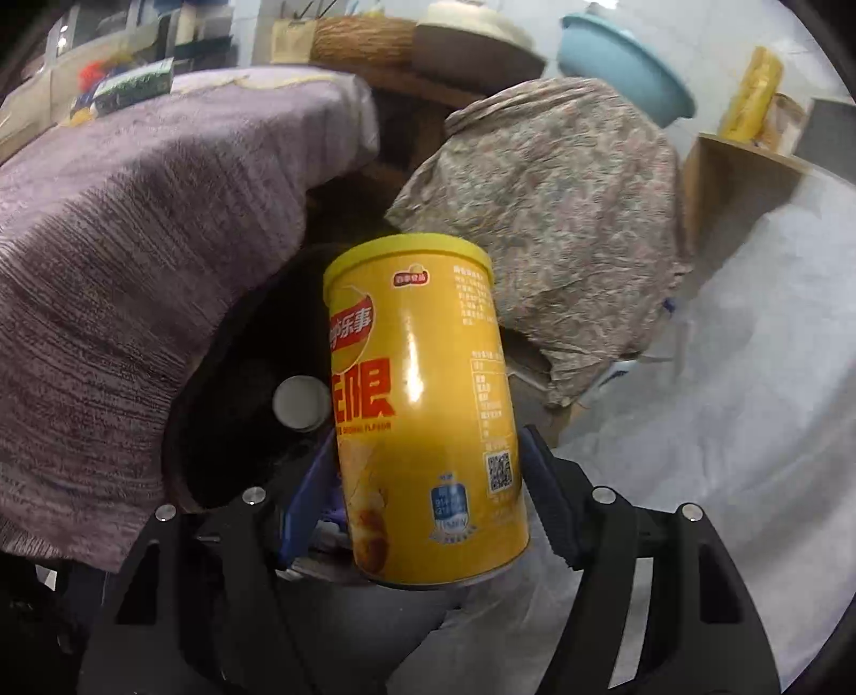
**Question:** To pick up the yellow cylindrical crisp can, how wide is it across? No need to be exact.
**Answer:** 6 centimetres.

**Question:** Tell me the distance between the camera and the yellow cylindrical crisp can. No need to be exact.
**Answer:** 9 centimetres.

